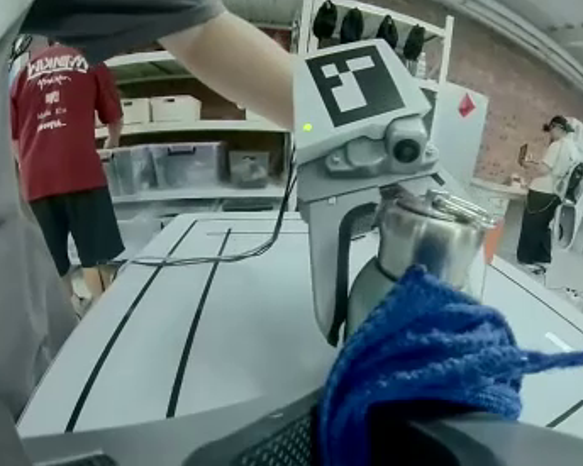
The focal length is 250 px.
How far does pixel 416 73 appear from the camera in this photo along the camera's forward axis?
1.603 m

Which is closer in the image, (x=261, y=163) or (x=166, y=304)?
(x=166, y=304)

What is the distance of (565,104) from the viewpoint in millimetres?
2255

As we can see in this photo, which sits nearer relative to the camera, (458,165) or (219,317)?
(219,317)

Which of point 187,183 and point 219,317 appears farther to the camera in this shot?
point 187,183

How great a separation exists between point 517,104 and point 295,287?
148.93 inches

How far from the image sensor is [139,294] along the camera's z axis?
0.282 m

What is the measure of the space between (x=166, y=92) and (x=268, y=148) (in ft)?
3.195

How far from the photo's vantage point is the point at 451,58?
210.8 cm

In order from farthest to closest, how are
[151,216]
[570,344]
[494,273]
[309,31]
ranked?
1. [151,216]
2. [309,31]
3. [494,273]
4. [570,344]

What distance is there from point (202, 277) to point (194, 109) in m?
1.696

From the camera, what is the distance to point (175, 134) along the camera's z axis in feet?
6.496

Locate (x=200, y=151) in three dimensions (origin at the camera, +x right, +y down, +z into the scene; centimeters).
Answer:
(-58.1, -51.3, 163.8)

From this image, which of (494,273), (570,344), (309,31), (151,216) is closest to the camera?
(570,344)

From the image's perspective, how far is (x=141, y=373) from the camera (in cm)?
18.1

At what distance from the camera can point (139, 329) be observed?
228mm

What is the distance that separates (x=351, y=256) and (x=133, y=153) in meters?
1.729

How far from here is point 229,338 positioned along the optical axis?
22.2cm

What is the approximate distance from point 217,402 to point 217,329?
0.256 feet

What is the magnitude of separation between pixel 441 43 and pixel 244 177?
181.0 centimetres

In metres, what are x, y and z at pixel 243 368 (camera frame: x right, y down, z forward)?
(-0.042, 0.105, 0.190)

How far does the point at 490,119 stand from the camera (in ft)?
7.656

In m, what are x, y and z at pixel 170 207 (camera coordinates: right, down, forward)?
(-0.832, -0.180, 1.770)
